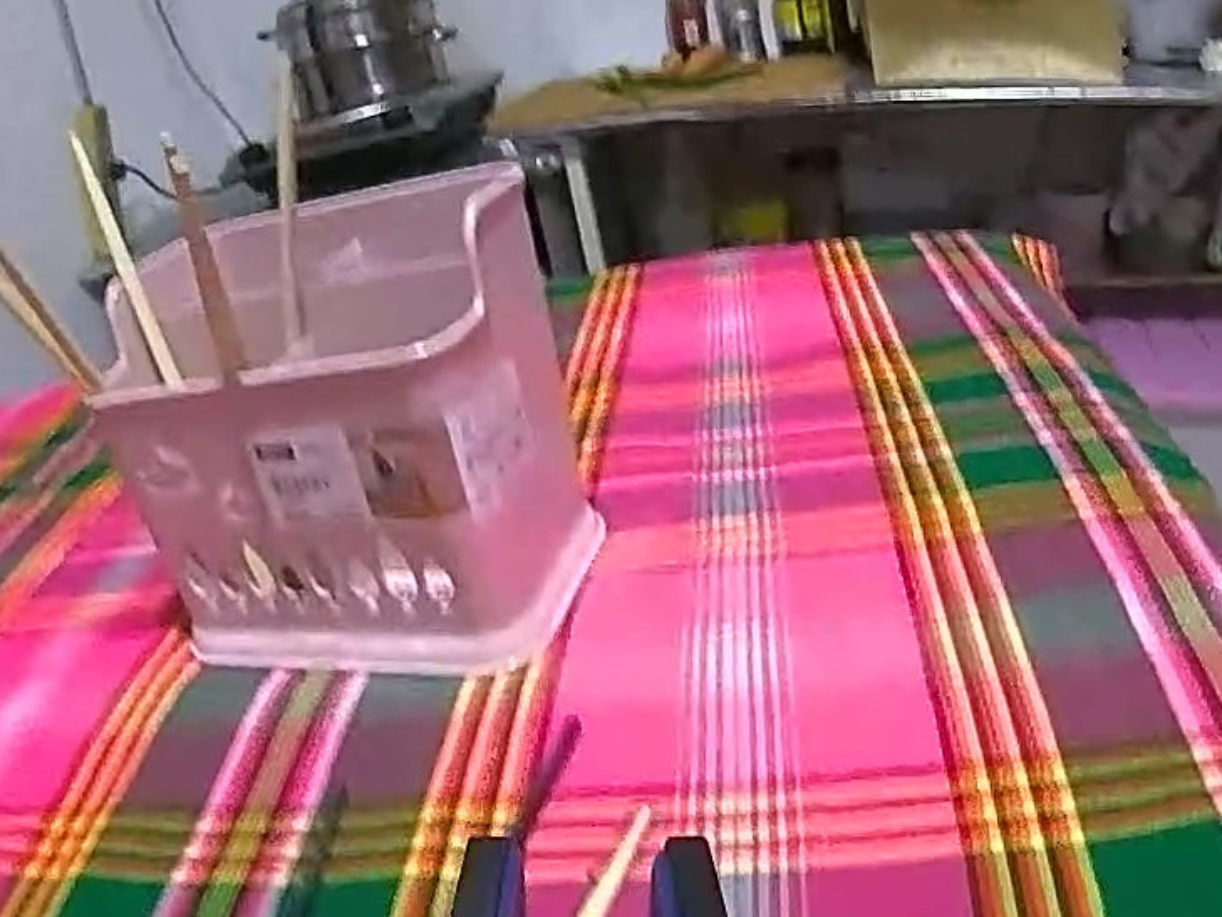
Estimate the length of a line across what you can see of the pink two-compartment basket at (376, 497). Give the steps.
Actual size ≈ 15.2 cm
Opposite edges: (134, 498), (564, 397)
Apparent size = √((564 − 134)² + (498 − 397)²) = 442 px
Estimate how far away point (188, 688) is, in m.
0.355
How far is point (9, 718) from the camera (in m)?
0.365
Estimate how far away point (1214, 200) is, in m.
1.220
